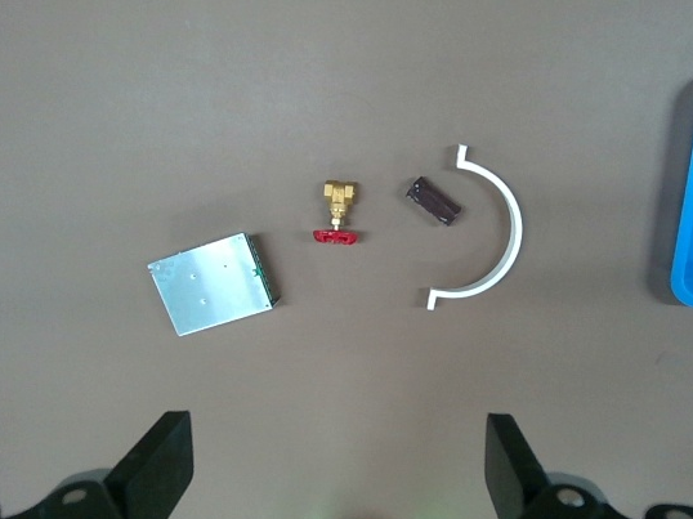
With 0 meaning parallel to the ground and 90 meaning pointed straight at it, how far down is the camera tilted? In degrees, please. 75 deg
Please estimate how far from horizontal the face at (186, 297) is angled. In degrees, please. 1 deg
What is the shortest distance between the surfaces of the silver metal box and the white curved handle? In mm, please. 185 millimeters
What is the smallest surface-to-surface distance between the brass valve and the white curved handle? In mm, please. 114 millimeters
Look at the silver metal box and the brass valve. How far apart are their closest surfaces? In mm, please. 96 millimeters
